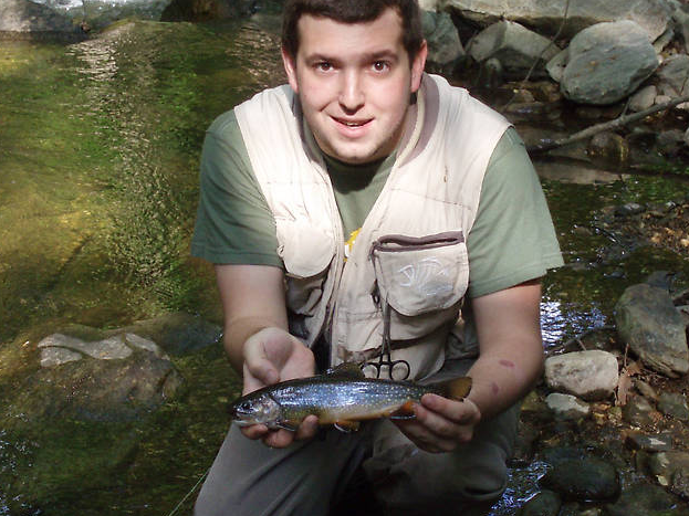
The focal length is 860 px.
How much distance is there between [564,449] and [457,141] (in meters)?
1.59

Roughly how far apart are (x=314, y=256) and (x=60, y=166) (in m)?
4.32

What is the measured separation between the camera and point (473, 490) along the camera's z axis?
2.74 meters

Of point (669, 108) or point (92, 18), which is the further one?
point (92, 18)

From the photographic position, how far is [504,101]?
9.33 metres

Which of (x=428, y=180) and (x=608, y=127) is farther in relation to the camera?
(x=608, y=127)

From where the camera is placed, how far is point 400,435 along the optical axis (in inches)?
114

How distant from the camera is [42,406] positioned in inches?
152

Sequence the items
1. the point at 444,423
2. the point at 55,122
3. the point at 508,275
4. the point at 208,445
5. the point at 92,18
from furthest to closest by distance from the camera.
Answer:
1. the point at 92,18
2. the point at 55,122
3. the point at 208,445
4. the point at 508,275
5. the point at 444,423

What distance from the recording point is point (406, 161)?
298 cm

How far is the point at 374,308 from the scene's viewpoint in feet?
9.92

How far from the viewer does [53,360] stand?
13.3ft

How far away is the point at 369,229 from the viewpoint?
299 cm

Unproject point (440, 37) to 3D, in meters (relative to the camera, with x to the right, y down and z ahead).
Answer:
(1.15, -2.63, 10.31)

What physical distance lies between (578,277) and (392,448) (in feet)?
9.27

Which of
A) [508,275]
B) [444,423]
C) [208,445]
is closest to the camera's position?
[444,423]

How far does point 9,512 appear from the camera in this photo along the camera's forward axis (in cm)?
332

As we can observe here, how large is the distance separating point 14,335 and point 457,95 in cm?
268

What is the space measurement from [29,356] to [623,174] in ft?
16.9

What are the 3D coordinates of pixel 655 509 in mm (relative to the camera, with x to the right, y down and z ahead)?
(1235, 1002, 3374)

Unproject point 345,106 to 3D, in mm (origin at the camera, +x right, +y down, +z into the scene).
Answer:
(4, -496, 2844)

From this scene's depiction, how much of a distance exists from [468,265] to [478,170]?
0.32 m

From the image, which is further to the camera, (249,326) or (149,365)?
(149,365)
